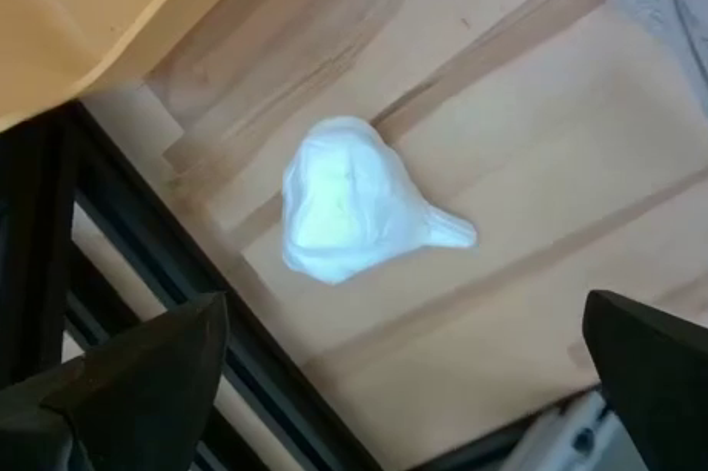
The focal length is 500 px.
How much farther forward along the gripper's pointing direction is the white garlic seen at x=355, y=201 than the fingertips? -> 7.8 centimetres
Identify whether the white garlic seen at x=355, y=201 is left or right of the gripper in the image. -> left
